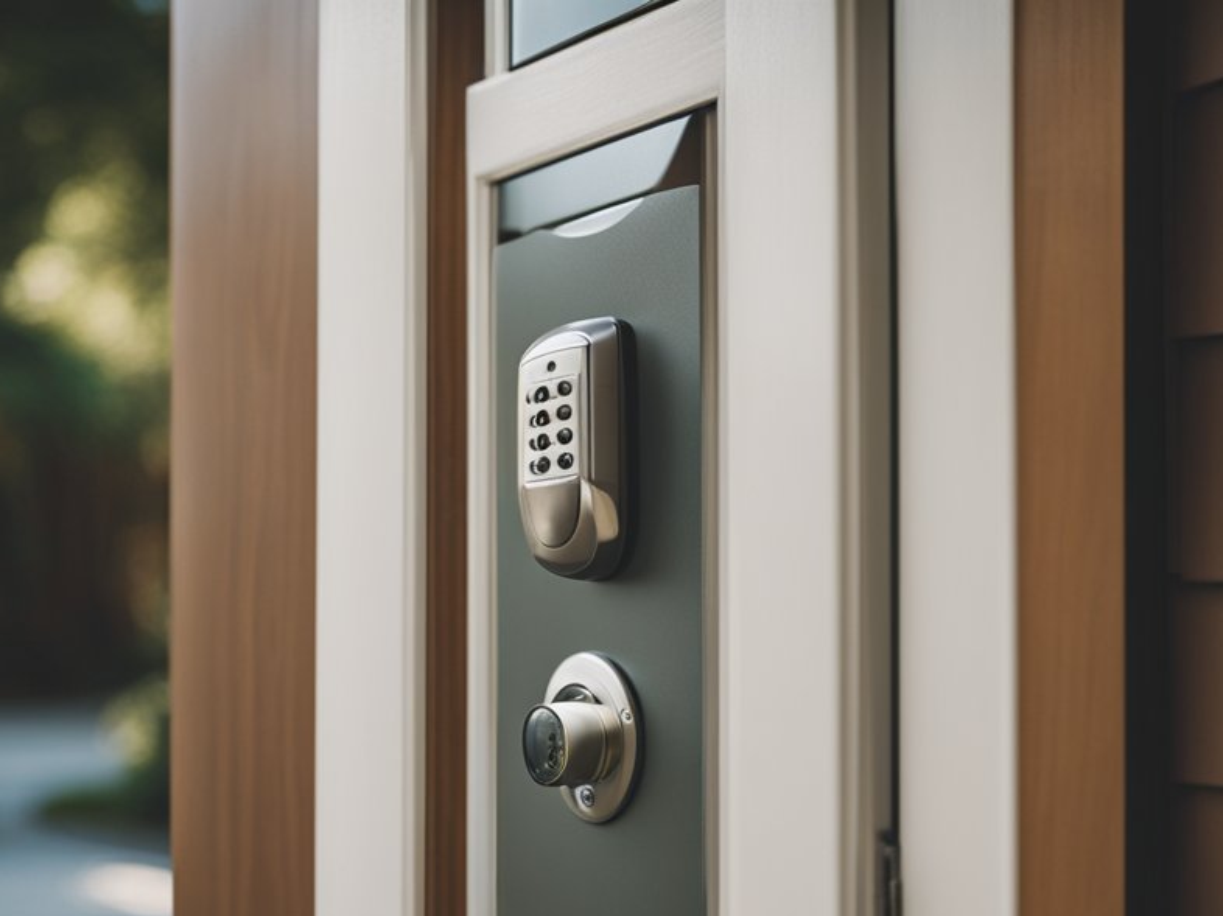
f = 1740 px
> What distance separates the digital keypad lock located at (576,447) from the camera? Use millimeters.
Looks like 811 mm.
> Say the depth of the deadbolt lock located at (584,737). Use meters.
The camera is 0.817 m from the deadbolt lock located at (584,737).
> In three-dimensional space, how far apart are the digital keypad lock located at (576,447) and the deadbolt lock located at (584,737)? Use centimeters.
Around 13.6 cm, point to point.
